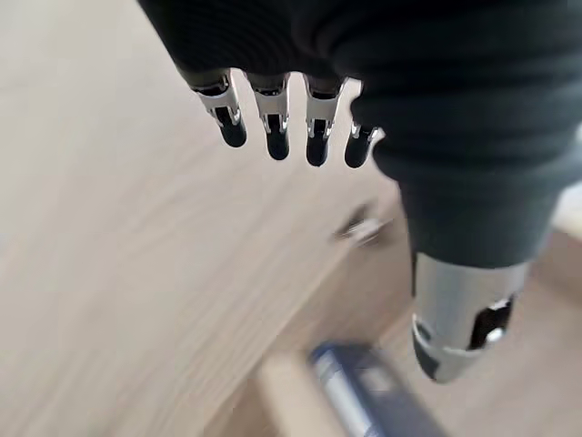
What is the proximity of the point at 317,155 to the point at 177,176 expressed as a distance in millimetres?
157

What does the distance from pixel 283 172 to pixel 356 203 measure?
0.351ft

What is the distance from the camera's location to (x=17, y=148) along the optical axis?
22.6 cm

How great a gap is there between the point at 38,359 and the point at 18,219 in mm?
159

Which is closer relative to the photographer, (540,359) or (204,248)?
(204,248)

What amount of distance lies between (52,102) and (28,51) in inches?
1.40

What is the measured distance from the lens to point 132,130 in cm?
24.6

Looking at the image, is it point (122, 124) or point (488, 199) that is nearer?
point (488, 199)

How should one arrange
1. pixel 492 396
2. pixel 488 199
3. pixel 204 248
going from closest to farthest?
pixel 488 199 < pixel 204 248 < pixel 492 396

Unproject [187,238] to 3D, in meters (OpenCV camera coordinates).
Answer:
(-0.117, 0.005, 0.302)

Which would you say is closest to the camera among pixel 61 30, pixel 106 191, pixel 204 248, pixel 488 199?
pixel 488 199

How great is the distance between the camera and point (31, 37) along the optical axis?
0.662 feet

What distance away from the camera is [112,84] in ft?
0.751

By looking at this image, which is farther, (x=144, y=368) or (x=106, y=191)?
(x=144, y=368)

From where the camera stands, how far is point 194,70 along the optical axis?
85 mm

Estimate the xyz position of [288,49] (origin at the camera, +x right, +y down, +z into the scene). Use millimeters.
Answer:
(-2, -45, 70)

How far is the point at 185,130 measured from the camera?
0.850 feet

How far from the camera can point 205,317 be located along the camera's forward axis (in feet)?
1.153

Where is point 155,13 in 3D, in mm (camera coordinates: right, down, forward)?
(-33, -52, 67)

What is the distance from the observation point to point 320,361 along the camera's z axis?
0.475 m

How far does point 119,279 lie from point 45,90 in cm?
17.6

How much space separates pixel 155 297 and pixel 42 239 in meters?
0.114

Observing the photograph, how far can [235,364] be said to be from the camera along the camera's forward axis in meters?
0.406
